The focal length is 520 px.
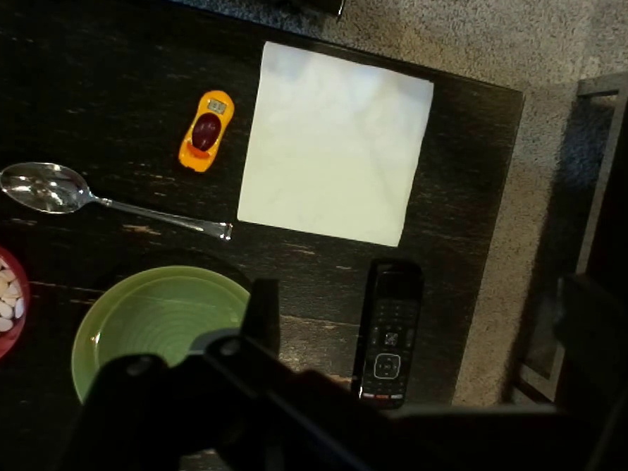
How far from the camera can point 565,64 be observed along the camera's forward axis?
0.944m

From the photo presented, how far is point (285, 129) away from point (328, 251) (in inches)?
4.99

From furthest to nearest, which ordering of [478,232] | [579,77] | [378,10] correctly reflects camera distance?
1. [579,77]
2. [378,10]
3. [478,232]

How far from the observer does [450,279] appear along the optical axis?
0.540 m

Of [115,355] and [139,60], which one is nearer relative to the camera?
[139,60]

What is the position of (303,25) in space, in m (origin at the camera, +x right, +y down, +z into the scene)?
(-0.017, -0.344, 0.849)

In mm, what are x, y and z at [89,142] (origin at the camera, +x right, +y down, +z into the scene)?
(-197, -82, 460)

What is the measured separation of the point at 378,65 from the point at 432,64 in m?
0.450

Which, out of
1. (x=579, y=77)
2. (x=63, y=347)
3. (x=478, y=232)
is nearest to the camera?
(x=63, y=347)

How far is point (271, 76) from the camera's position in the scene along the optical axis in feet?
1.553

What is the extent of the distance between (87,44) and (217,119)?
0.125 meters

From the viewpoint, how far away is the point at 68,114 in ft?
1.487

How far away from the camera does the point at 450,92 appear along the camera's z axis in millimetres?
508

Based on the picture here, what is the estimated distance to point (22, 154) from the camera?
17.89 inches

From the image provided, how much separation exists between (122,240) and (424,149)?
303 millimetres

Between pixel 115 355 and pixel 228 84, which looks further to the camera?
pixel 115 355

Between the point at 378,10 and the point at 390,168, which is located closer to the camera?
the point at 390,168

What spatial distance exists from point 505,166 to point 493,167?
0.048 feet

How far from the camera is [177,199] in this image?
48.3cm

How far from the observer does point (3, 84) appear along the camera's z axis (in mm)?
443

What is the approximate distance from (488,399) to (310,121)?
767 millimetres

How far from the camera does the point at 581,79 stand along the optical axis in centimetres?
95.6

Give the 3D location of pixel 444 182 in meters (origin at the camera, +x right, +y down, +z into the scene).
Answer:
(0.132, -0.053, 0.522)
